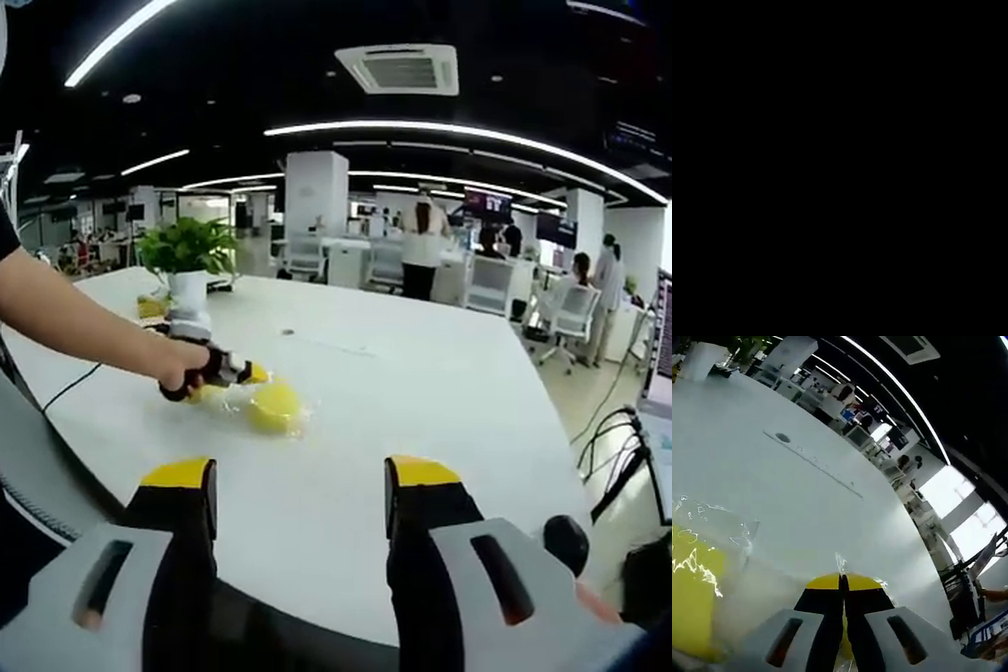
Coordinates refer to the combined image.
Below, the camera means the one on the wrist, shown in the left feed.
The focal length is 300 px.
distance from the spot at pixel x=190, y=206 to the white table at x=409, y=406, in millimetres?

6153

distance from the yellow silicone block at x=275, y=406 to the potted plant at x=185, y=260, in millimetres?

696

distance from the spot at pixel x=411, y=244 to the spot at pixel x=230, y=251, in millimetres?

2127

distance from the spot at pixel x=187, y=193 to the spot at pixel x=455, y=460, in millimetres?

6377

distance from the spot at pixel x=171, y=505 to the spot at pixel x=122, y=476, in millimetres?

350

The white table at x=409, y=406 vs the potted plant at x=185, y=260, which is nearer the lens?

white table

